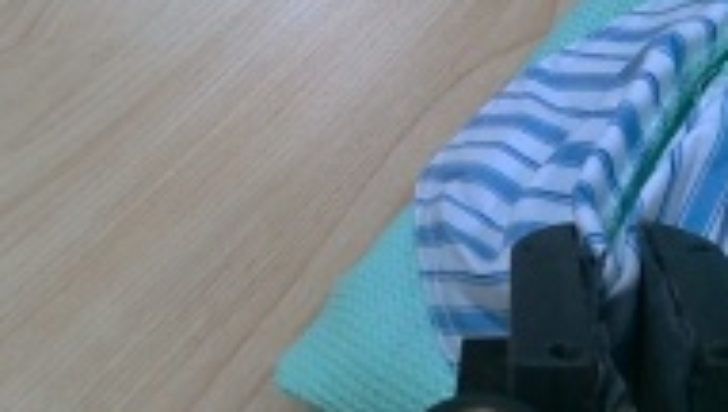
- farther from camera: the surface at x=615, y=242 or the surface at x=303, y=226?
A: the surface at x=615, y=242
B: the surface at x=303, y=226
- B
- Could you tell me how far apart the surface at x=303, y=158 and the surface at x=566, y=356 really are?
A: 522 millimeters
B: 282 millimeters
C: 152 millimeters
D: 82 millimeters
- C
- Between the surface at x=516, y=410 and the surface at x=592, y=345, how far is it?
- 10 millimeters
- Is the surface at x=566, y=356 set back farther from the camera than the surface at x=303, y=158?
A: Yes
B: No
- B
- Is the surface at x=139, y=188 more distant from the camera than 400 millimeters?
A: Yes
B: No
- B
